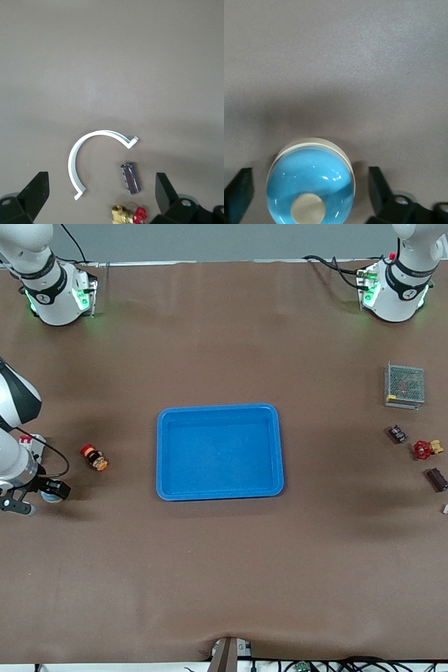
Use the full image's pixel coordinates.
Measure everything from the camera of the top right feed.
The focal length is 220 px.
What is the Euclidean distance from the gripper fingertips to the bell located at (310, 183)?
Approximately 4.2 cm
